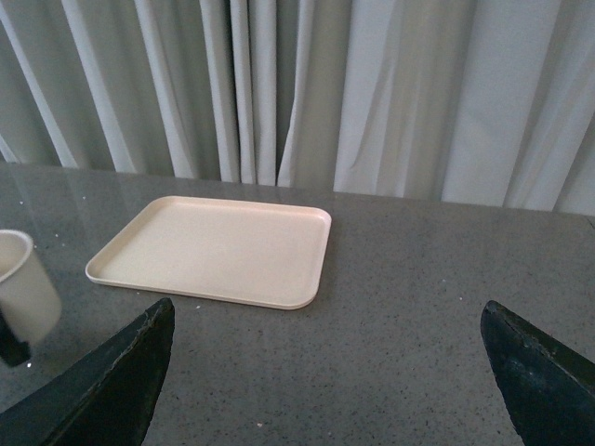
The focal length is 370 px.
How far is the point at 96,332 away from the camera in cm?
39.8

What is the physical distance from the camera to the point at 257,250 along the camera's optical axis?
1.719 feet

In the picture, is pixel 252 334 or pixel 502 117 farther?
pixel 502 117

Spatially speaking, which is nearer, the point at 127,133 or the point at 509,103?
the point at 509,103

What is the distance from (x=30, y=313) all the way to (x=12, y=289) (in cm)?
3.0

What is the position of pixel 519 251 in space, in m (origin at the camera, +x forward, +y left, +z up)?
(0.523, -0.315, -0.034)

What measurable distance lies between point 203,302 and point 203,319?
0.03 m

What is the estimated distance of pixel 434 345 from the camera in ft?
1.25

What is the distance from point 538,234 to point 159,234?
57.8 centimetres

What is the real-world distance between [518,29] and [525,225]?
0.29 metres

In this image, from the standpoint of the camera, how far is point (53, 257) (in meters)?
0.51

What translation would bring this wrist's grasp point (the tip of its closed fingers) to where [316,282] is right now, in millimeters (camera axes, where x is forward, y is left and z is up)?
(359, -15, -46)

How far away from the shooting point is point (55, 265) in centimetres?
49.5

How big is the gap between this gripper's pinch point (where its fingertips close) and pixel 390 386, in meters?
0.28

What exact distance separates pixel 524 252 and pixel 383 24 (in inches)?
14.64

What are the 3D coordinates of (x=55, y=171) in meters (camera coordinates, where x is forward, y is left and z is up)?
(0.758, 0.501, 0.116)

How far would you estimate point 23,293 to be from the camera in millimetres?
310

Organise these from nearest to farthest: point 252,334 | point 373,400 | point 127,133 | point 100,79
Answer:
point 373,400 → point 252,334 → point 100,79 → point 127,133

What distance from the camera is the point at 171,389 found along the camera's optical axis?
34.0 centimetres

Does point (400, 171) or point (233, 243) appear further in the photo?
point (400, 171)

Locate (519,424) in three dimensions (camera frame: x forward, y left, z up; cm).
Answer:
(8.4, -5.1, -4.5)

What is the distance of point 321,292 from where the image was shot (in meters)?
0.45

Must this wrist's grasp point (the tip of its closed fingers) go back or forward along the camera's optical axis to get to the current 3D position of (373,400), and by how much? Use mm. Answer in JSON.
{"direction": "forward", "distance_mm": 230}

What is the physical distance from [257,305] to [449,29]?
0.46 meters

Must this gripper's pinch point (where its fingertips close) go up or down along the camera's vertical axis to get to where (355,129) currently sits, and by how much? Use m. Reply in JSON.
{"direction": "up", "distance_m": 0.179}

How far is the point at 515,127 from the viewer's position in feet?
1.76

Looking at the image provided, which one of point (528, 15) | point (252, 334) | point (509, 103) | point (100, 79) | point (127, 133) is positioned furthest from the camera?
point (127, 133)
